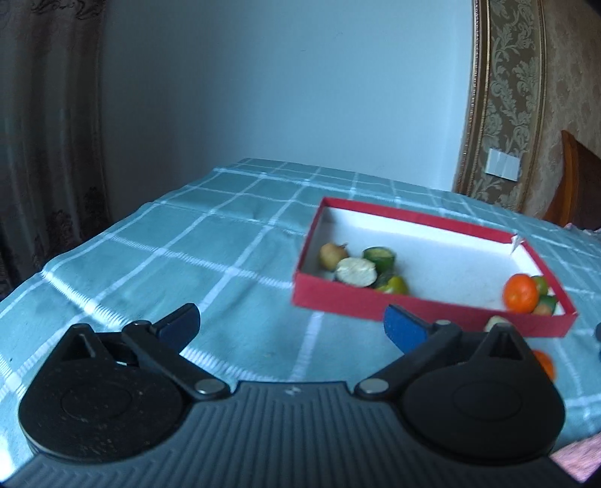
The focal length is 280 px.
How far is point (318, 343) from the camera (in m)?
0.20
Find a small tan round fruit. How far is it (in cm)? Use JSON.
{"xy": [332, 253], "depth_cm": 26.7}
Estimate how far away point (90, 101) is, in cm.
68.3
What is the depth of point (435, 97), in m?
0.75
